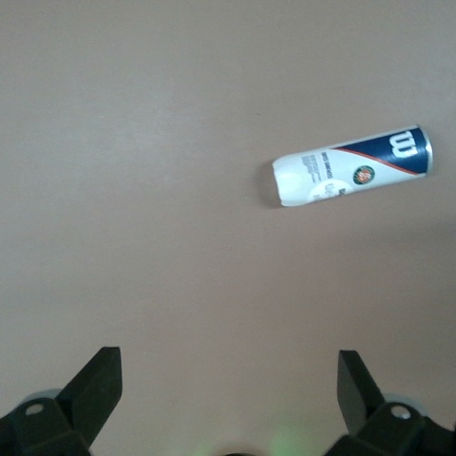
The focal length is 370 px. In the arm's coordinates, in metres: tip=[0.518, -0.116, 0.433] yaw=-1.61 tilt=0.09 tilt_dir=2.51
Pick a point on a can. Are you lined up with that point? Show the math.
Can: pixel (397, 156)
Going straight down, the gripper lands at: (261, 225)
Offset right in the image ~ 0.187 m
Offset up in the image ~ 0.104 m
Image right, in the arm's axes = (cos(yaw), sin(yaw)) = (cos(-1.61), sin(-1.61)) = (-0.039, -0.999)
Image up, in the arm's axes = (-sin(yaw), cos(yaw)) = (0.999, -0.039)
Move = offset right * image right + offset up * image up = 0.187 * (-0.039, -0.999) + 0.104 * (0.999, -0.039) = (0.097, -0.191) m
Goal = tip + move = (0.518, -0.116) + (0.097, -0.191) = (0.615, -0.307) m
Length of the move = sqrt(0.097**2 + (-0.191)**2) = 0.214 m
Lined up (within 0.02 m)? 0.214 >= 0.02, so no
